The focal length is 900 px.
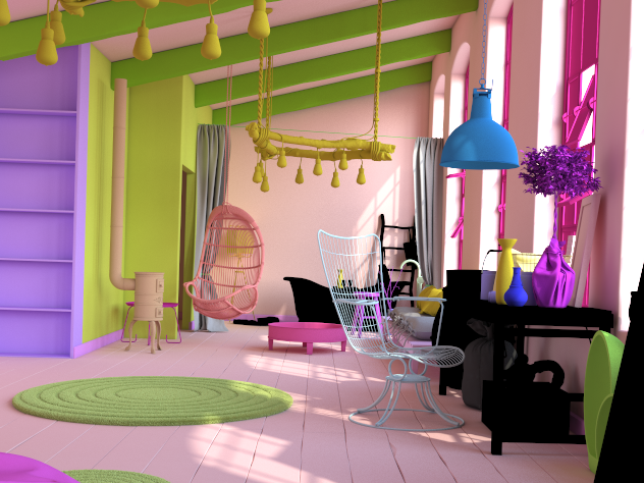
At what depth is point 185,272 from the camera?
1224 centimetres

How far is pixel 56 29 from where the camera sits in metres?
4.85

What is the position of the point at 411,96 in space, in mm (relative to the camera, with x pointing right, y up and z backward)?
(1399, 2270, -14205)

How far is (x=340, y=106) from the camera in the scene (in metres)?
14.2

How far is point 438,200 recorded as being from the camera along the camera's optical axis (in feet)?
40.2

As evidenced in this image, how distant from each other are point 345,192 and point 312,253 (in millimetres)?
1091

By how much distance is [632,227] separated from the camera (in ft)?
16.3

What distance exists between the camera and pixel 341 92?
14.0 meters

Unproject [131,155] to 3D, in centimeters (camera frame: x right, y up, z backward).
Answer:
(-225, 102, -1090)

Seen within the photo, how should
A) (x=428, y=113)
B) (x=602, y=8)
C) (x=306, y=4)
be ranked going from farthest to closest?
(x=428, y=113) > (x=306, y=4) > (x=602, y=8)

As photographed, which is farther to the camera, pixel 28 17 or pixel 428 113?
pixel 428 113

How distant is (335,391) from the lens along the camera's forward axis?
277 inches

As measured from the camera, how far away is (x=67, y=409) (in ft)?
18.5

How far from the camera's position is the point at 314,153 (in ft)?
33.9

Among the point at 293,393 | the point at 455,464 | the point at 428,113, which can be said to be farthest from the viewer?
the point at 428,113

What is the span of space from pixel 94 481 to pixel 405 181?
10641 millimetres

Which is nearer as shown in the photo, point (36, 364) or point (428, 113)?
point (36, 364)

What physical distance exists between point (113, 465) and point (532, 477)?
6.76ft

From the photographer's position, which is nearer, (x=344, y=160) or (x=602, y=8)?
(x=602, y=8)

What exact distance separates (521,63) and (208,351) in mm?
4446

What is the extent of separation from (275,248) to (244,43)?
4.76 meters

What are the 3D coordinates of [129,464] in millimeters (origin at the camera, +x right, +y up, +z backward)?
(-945, -1098, -4454)

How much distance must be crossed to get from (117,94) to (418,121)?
5.96m
